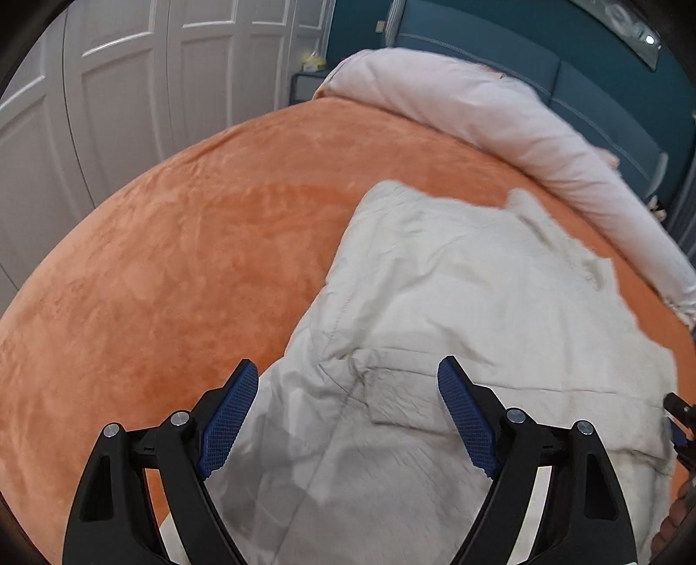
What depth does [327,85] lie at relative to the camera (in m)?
0.610

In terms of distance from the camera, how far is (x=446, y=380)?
0.108m

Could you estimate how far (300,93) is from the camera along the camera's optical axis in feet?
4.137

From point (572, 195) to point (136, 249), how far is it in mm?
847

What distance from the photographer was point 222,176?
279 mm

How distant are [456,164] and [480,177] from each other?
0.179ft

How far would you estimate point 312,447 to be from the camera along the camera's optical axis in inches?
4.78

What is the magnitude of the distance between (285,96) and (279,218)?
152.9 centimetres

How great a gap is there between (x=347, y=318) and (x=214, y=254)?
0.132 meters

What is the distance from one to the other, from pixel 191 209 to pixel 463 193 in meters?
0.366

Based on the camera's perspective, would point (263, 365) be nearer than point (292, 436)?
No

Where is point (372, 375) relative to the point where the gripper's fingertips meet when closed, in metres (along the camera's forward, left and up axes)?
(0.010, -0.012, -0.009)

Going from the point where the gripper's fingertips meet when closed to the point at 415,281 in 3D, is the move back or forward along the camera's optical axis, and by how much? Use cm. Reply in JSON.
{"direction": "forward", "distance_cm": 4.4}

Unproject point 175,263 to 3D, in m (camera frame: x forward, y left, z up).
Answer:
(0.193, 0.146, 0.025)

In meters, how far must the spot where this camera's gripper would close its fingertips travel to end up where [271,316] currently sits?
0.078

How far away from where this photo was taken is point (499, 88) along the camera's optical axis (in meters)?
0.464

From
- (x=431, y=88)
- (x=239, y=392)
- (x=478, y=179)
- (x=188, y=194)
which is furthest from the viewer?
(x=431, y=88)

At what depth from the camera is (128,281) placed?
17.2 cm

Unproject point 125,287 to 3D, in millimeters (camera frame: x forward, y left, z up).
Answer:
(168, 186, 5)

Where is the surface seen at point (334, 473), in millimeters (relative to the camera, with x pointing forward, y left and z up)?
(113, 7, -89)

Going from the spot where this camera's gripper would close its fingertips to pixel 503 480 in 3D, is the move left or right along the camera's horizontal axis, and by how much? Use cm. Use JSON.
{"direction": "right", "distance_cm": 3.8}

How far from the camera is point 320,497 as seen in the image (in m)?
0.104

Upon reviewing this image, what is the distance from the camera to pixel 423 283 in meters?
0.173

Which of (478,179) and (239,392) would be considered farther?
(478,179)

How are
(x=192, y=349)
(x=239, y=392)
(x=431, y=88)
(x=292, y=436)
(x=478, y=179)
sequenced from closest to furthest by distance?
(x=239, y=392) → (x=292, y=436) → (x=192, y=349) → (x=478, y=179) → (x=431, y=88)

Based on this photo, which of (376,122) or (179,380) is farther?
(376,122)

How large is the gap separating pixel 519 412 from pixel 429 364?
72 mm
